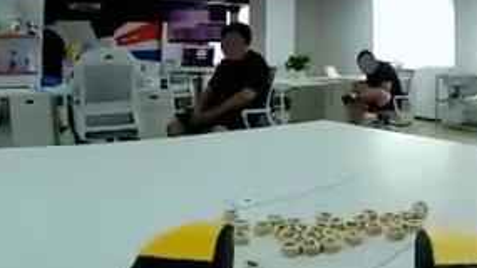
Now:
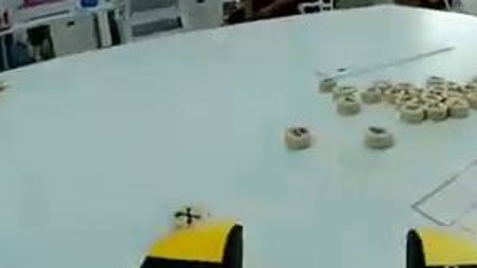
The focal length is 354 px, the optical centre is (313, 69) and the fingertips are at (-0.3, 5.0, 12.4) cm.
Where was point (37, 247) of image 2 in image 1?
out of view
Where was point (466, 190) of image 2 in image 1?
out of view
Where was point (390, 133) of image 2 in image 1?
[262, 266]
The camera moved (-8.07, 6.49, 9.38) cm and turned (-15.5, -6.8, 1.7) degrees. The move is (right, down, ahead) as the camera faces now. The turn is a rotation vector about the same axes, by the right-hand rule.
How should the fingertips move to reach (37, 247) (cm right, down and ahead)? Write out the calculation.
In image 1: out of view, so can't triangulate
Depth ≈ 17.3 cm
Right of the camera ≈ -20.0 cm
Down from the camera ≈ 12.9 cm
Offset = (right, down, depth) - fingertips = (-20.0, 12.9, 17.3) - (-0.3, 5.0, 12.4) = (-19.7, 7.9, 4.9) cm
Would the fingertips close on that exact spot? no
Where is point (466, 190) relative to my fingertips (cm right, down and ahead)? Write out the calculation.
In image 1: out of view, so can't triangulate
Depth ≈ 24.5 cm
Right of the camera ≈ 11.8 cm
Down from the camera ≈ 9.3 cm
Offset = (right, down, depth) - fingertips = (11.8, 9.3, 24.5) - (-0.3, 5.0, 12.4) = (12.1, 4.3, 12.1) cm
Would the fingertips close on that exact spot? no
